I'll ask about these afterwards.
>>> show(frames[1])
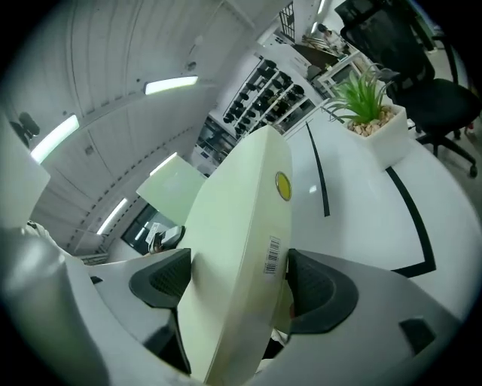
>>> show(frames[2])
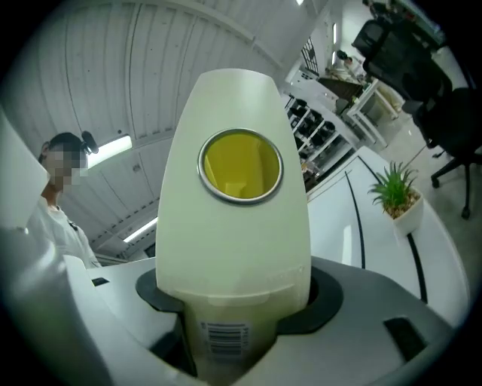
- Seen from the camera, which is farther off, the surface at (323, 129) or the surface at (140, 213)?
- I think the surface at (140, 213).
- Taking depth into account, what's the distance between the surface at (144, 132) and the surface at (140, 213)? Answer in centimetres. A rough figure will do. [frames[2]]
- Looks like 217 cm.
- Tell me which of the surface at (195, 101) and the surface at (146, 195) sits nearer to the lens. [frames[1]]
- That would be the surface at (146, 195).
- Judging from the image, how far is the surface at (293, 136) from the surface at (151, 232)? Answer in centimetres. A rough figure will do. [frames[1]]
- Roughly 54 cm in a straight line.
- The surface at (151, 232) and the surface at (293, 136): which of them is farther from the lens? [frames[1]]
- The surface at (293, 136) is farther.
